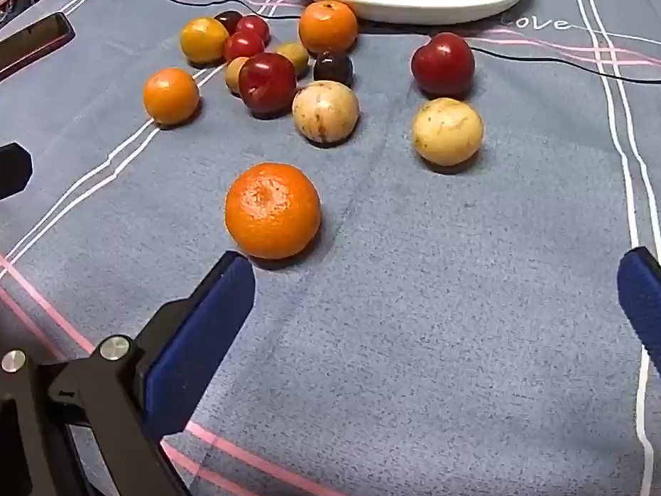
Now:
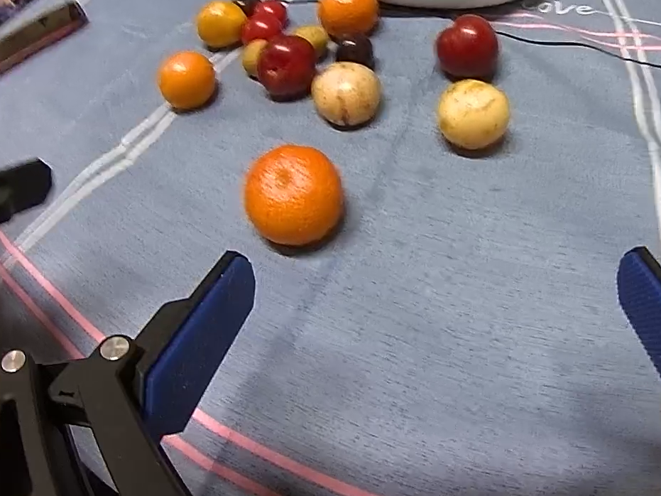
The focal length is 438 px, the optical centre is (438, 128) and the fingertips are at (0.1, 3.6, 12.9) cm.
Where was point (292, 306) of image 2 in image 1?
[271, 318]
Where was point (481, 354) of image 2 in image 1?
[453, 364]
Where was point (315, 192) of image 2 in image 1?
[293, 209]
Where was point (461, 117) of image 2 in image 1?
[435, 135]
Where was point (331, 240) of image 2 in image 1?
[308, 255]
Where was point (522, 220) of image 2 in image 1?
[495, 235]
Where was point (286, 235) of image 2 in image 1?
[266, 250]
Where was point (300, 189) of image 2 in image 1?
[278, 207]
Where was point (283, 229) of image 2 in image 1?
[263, 244]
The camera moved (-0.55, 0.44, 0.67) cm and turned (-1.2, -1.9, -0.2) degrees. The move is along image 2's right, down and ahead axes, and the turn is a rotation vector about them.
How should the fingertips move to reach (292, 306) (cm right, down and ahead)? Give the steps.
Same point in image 1: (271, 318)
Lens distortion: too large to triangulate
Depth ≈ 15.8 cm
Right of the camera ≈ -5.8 cm
Down from the camera ≈ 7.1 cm
From the fingertips = (right, down, depth) − fingertips = (-5.8, 7.1, 15.8) − (0.1, 3.6, 12.9) = (-5.9, 3.5, 2.9) cm
Between the fingers? no
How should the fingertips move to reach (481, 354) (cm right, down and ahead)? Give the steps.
Same point in image 1: (453, 364)
Lens distortion: too large to triangulate
Depth ≈ 14.8 cm
Right of the camera ≈ 1.6 cm
Down from the camera ≈ 8.5 cm
From the fingertips = (right, down, depth) − fingertips = (1.6, 8.5, 14.8) − (0.1, 3.6, 12.9) = (1.5, 4.9, 1.9) cm
Between the fingers? no
